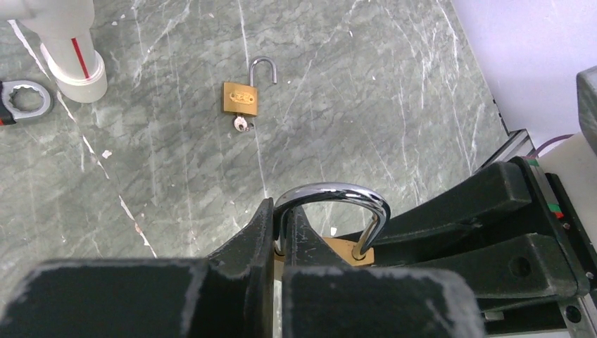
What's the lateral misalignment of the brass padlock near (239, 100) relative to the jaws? 0.055m left
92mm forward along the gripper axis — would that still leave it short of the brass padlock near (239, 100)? yep
